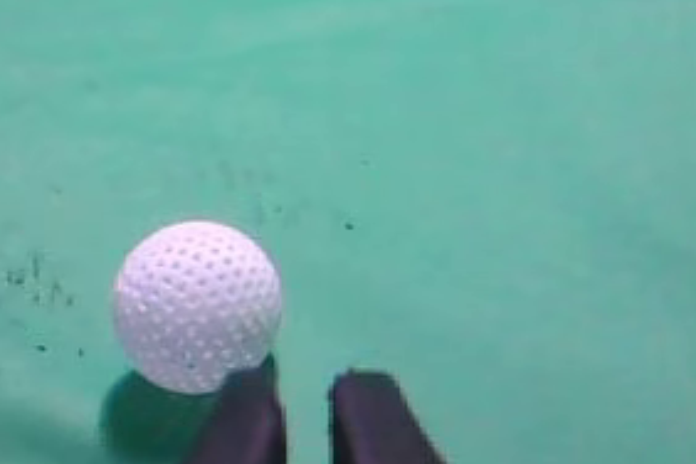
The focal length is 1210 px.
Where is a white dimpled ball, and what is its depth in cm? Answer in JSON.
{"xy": [198, 307], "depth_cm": 26.5}
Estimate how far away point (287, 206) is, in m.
0.329
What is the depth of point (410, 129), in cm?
33.9
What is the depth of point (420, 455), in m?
0.097
